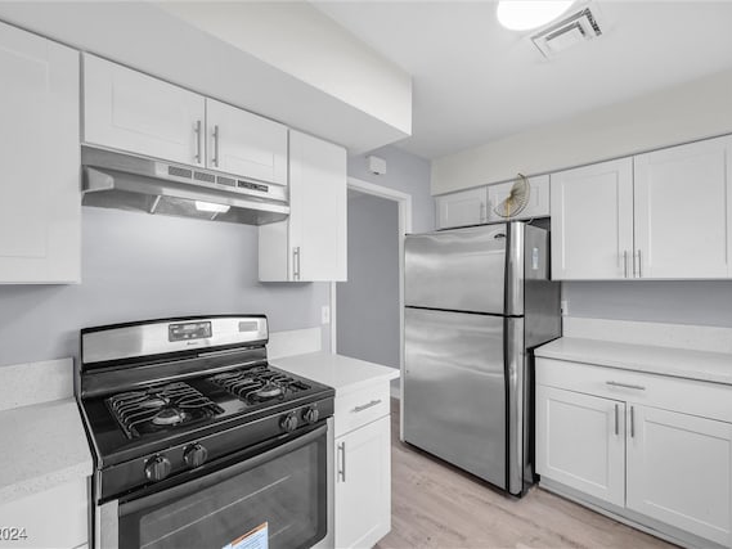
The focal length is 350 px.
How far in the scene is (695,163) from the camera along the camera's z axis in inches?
79.5

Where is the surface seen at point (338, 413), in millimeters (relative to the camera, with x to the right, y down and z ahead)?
(-118, 607, 1528)

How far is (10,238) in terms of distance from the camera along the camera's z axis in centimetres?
104

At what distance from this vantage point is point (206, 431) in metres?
1.09

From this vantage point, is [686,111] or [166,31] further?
[686,111]

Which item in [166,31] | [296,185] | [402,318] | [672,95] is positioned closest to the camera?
[166,31]

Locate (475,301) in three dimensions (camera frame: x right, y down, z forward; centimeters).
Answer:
(73, 18, 235)

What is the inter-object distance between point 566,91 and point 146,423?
2.68m

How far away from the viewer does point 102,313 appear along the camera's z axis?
144cm

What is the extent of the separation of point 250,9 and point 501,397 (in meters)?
2.37

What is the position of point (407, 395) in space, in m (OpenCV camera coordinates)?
(0.33, 0.97, 2.82)

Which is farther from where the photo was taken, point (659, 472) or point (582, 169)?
point (582, 169)

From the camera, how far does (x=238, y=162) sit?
1.55m

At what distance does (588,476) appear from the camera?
2.09 metres

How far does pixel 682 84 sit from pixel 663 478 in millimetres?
2222

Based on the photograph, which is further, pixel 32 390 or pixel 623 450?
pixel 623 450

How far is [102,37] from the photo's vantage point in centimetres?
113

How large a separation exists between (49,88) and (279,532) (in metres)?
1.71

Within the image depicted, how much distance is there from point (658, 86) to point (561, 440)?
2218 millimetres

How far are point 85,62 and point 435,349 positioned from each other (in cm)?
239

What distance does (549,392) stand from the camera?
2.24m

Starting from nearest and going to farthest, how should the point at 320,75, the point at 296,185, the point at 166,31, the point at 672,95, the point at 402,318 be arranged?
the point at 166,31, the point at 320,75, the point at 296,185, the point at 672,95, the point at 402,318

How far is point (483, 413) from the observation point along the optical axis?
234 cm
